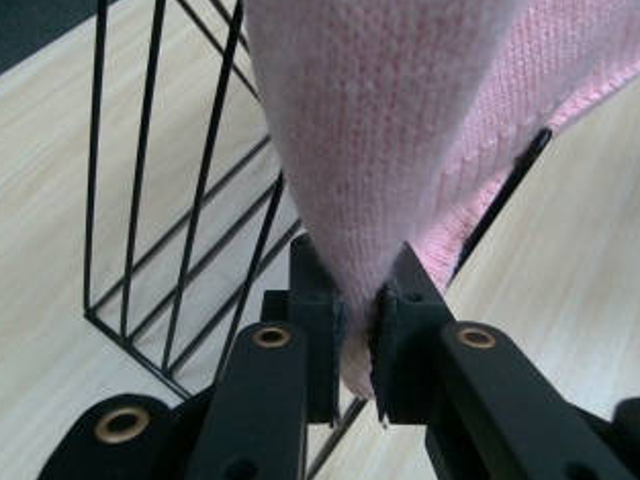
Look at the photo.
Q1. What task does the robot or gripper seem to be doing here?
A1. Handling a knitted item by a wire rack

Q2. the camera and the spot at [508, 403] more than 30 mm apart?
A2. yes

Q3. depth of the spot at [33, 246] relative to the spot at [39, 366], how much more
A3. Just about 38 mm.

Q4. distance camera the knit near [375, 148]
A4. That's 67 mm.

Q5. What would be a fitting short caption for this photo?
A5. Gripper pinching pink knitwear

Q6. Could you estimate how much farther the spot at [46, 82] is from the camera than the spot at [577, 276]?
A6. Around 61 mm, I think.

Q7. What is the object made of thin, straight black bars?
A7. It is a black wire rack or basket.

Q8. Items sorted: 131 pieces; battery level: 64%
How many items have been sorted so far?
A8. So far, 131 pieces have been sorted.

